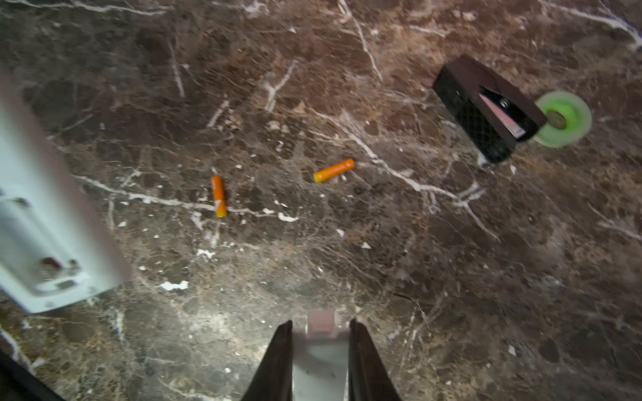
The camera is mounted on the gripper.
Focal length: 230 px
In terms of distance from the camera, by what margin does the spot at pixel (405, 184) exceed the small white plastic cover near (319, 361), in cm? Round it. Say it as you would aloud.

fourteen centimetres

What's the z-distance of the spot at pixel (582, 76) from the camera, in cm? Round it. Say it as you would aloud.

twenty-four centimetres

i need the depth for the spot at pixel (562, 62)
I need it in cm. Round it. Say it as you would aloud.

twenty-four centimetres

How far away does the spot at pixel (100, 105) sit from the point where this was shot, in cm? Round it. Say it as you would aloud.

twenty-nine centimetres

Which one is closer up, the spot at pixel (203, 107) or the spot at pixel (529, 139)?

the spot at pixel (529, 139)

